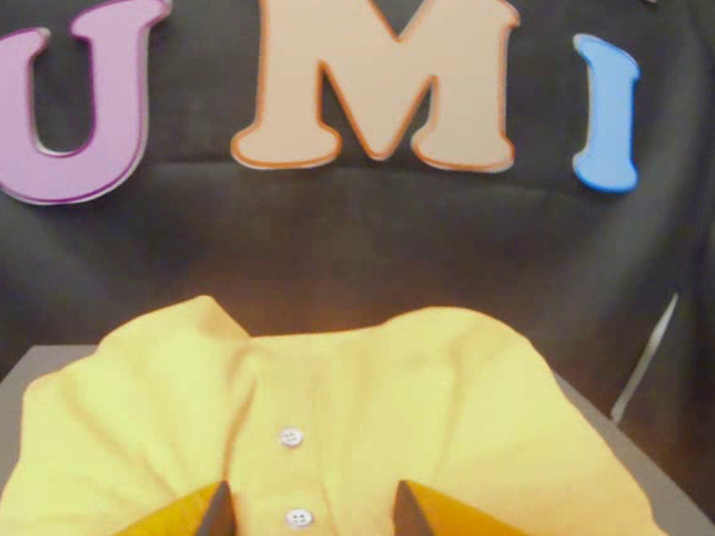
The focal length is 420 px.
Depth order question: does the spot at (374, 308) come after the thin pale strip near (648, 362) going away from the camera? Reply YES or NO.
NO
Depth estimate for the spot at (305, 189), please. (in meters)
0.450
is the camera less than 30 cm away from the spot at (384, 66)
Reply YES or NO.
NO
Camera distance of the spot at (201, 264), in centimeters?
46.7
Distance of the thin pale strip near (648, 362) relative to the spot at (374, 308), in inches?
29.9
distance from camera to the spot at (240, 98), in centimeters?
39.4
